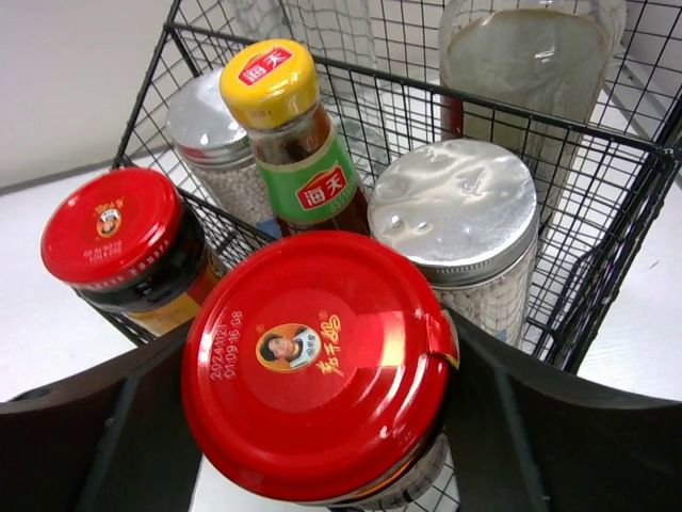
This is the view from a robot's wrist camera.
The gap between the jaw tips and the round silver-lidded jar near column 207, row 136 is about 0.10 m.
